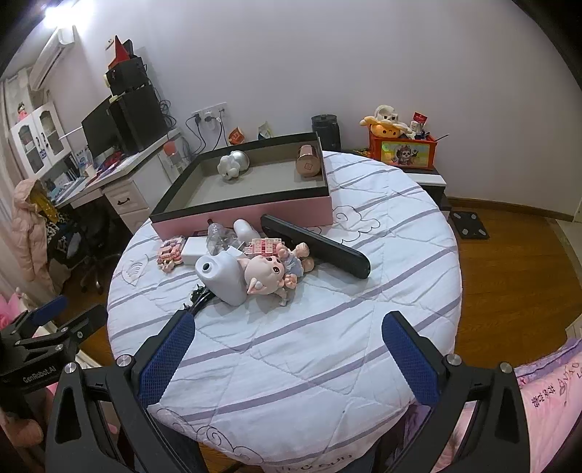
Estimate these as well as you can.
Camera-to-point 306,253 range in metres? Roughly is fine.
0.24 m
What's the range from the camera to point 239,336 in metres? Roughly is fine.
0.21 m
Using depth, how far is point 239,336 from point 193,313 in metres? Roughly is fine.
0.07 m
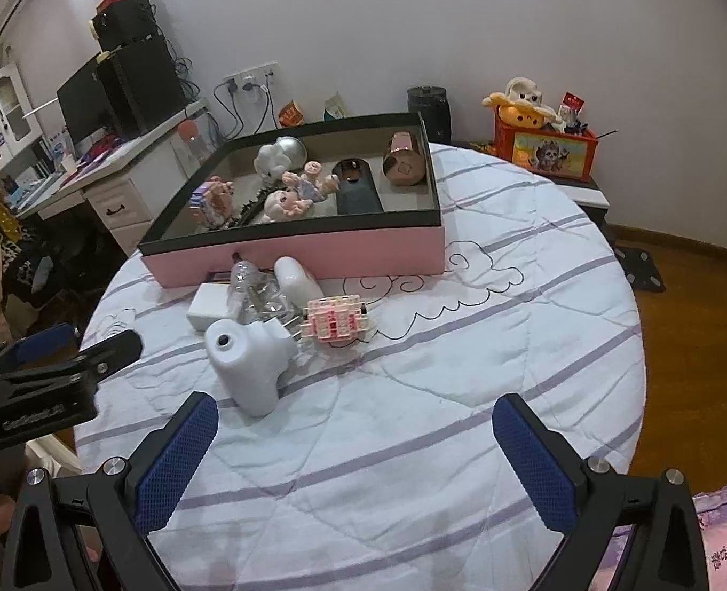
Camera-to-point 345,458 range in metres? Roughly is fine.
0.17 m
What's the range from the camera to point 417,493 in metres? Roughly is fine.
0.15 m
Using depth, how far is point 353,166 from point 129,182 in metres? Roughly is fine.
0.90 m
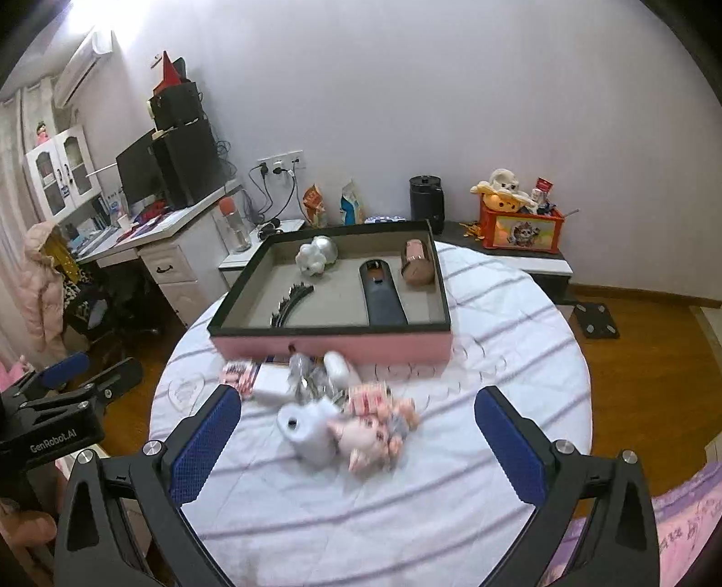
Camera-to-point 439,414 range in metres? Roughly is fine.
0.24 m
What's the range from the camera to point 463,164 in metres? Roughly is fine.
1.04 m
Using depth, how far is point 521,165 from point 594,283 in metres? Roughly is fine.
0.84 m
